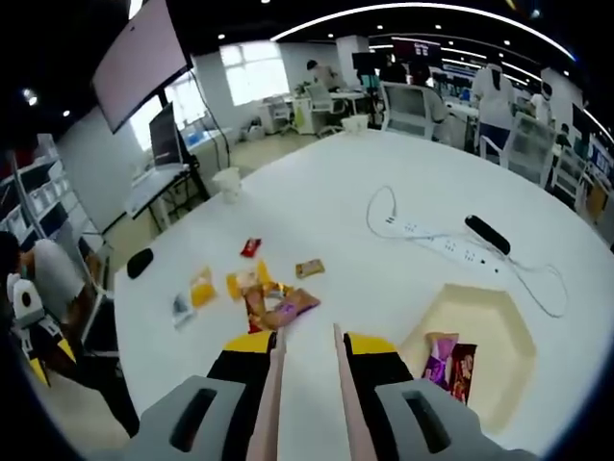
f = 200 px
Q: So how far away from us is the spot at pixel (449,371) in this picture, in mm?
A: about 147 mm
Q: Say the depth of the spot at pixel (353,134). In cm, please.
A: about 83.9 cm
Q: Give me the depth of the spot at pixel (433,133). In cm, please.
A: about 142.3 cm
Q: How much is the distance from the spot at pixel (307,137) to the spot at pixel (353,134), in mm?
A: about 3120 mm
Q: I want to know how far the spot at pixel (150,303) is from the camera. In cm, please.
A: about 31.3 cm
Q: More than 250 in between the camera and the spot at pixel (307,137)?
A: no
